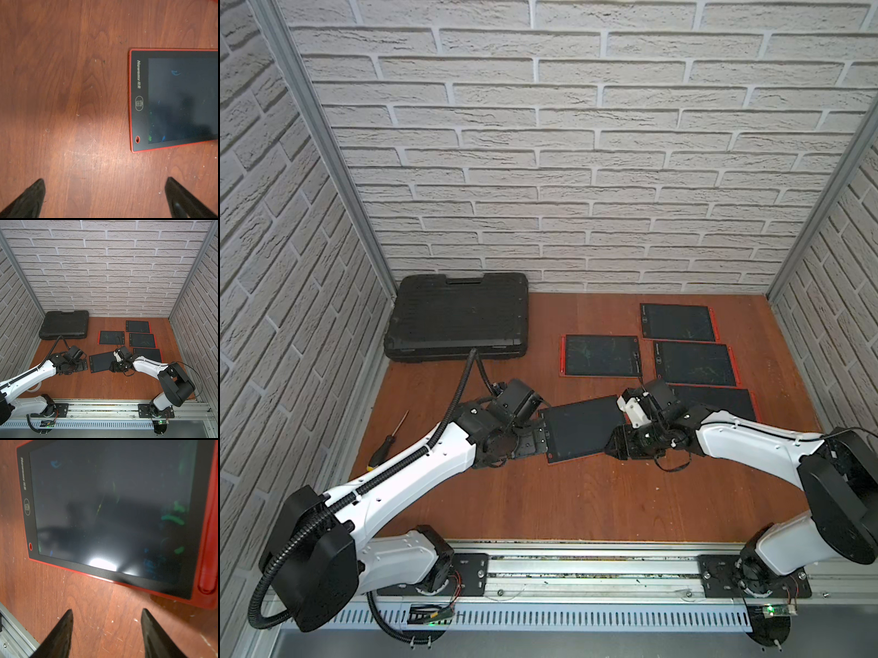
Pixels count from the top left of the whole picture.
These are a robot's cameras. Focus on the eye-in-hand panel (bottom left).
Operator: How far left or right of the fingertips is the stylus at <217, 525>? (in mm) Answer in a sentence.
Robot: In the left-right direction, the stylus at <217, 525> is displaced from the claw by 66 mm right.
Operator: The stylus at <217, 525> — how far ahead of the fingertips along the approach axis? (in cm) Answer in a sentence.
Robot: Along where the gripper points, the separation between its tips and the stylus at <217, 525> is 1.1 cm.
